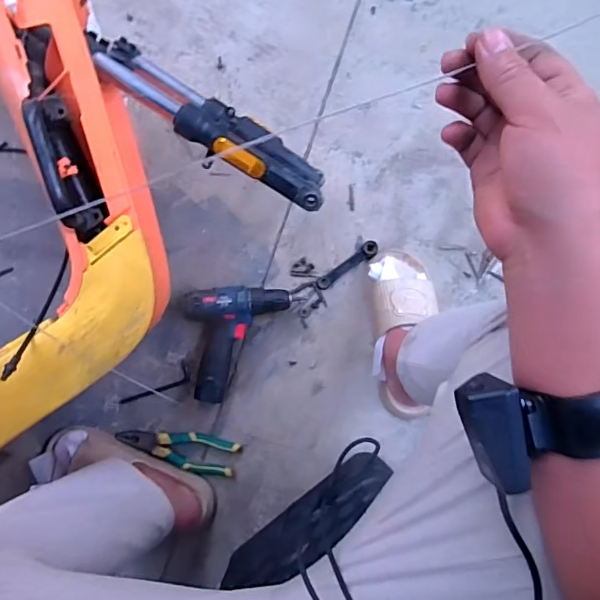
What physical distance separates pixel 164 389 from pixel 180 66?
0.608 m

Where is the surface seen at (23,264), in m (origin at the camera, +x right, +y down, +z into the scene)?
(-0.499, -0.063, 0.883)

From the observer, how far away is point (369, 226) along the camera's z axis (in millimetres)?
915

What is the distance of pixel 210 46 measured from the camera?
94.6 cm

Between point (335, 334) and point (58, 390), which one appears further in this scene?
point (335, 334)

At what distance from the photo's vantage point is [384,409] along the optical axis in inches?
33.80

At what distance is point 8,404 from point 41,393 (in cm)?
3.6

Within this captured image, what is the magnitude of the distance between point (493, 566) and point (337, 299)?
0.569 meters

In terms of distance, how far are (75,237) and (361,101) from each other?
616 mm

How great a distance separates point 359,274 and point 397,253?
0.078 metres

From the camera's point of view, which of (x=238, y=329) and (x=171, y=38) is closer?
(x=238, y=329)

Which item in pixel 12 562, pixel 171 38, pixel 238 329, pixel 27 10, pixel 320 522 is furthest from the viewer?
pixel 171 38

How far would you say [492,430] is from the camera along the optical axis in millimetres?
292

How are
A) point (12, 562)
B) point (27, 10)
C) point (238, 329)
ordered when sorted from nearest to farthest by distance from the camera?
point (12, 562) → point (27, 10) → point (238, 329)

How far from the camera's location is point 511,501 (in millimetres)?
363

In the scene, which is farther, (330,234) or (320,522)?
(330,234)

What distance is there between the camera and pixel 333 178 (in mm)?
927

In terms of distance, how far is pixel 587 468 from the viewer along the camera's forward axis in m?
0.282

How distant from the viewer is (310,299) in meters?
0.894

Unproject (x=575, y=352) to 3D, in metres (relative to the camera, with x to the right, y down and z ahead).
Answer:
(0.155, 0.030, 0.275)

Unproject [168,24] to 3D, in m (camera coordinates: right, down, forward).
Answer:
(-0.257, -0.537, 0.955)

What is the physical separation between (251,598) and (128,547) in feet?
0.821

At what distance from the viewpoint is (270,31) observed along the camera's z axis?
0.956m
